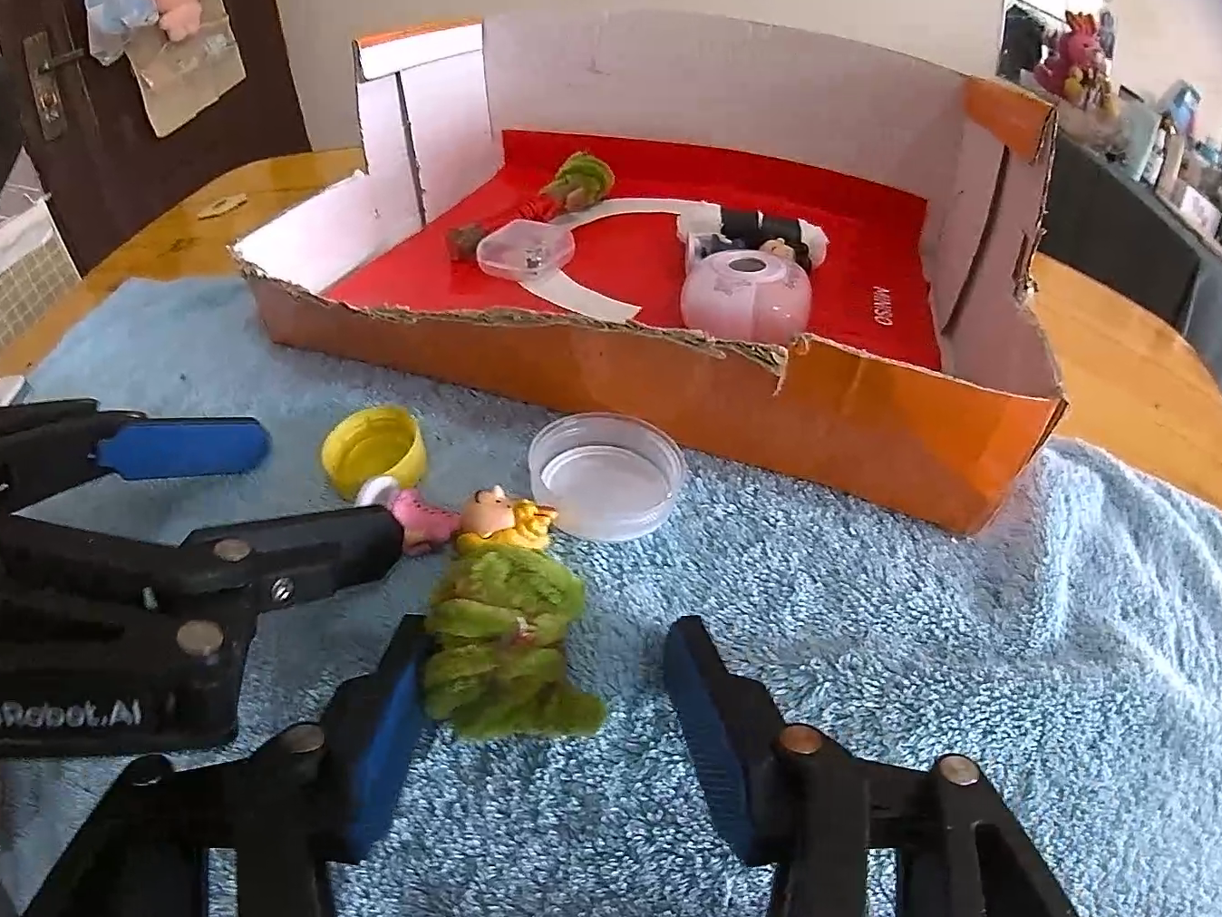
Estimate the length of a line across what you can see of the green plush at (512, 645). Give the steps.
Actual size ≈ 3.9 cm
Edges: (509, 546), (516, 734)
Size in the image = √((516 − 509)² + (734 − 546)²) = 188 px
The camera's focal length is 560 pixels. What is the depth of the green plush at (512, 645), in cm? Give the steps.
Distance = focal length × actual size / size in the image = 560 × 3.9 / 188 = 11.6 cm
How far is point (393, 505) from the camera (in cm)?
13.3
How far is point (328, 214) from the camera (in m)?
0.222
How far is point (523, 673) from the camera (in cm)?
10.8
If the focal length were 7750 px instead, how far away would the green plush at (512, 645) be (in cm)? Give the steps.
Distance = focal length × actual size / size in the image = 7750 × 3.9 / 188 = 160.8 cm
